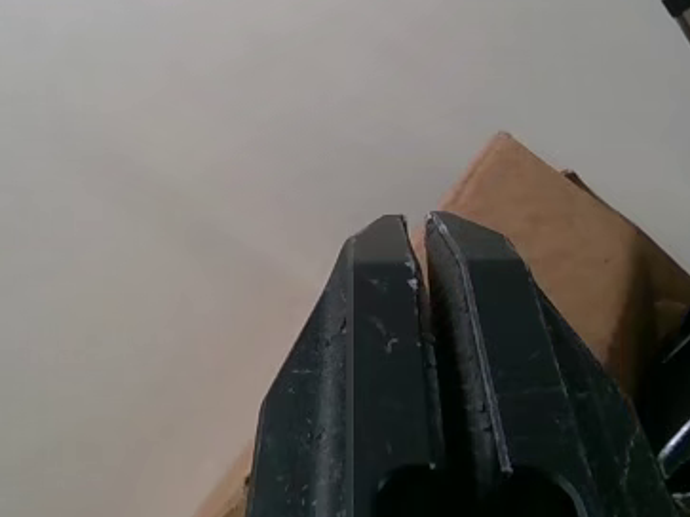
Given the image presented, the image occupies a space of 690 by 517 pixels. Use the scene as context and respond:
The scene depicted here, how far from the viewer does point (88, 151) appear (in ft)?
0.61

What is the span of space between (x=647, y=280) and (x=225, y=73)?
5.70 inches

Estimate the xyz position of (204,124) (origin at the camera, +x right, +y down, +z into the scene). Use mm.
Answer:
(-40, -38, 210)

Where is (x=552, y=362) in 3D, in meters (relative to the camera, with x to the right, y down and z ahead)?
(0.018, 0.009, 0.066)

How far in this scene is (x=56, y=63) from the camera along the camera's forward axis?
0.20 meters

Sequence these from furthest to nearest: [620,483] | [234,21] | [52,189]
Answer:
[234,21] > [52,189] > [620,483]

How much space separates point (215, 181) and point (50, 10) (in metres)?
0.07

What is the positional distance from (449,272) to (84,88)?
5.97 inches

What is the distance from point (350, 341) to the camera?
69 millimetres

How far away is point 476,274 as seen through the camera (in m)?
0.07

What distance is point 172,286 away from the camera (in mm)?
171

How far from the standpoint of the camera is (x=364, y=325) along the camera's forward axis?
7.0 cm

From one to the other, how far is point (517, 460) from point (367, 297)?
22 millimetres

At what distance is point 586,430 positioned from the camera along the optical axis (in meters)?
0.06

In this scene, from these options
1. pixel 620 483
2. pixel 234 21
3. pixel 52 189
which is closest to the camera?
pixel 620 483

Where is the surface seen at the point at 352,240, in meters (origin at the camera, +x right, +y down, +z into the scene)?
(0.001, -0.002, 0.086)

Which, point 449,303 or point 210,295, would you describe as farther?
point 210,295

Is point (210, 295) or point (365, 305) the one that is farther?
point (210, 295)

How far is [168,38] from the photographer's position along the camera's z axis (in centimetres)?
22.6

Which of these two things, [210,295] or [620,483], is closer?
[620,483]

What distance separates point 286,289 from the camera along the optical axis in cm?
18.6
